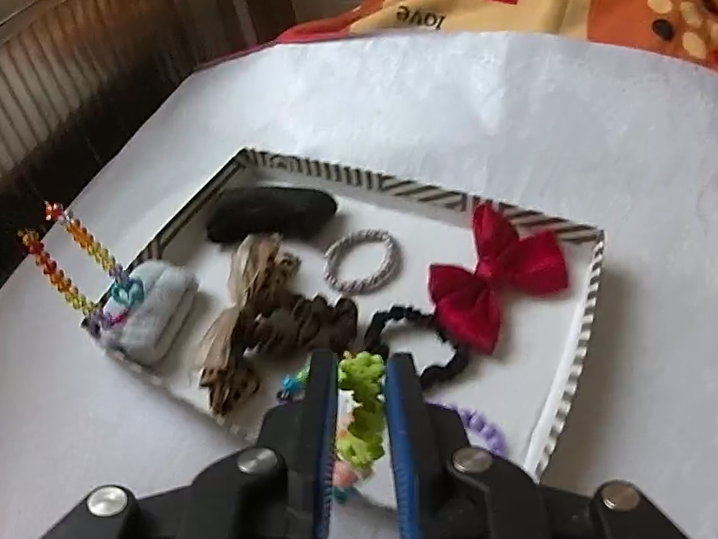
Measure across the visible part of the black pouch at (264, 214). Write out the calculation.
Real span ≈ 11.3 cm
Edge pixels: (206, 218), (337, 211)
Span in the image = √((337 − 206)² + (218 − 211)²) = 131 px
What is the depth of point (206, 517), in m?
0.060
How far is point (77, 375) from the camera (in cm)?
33.5
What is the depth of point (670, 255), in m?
0.325
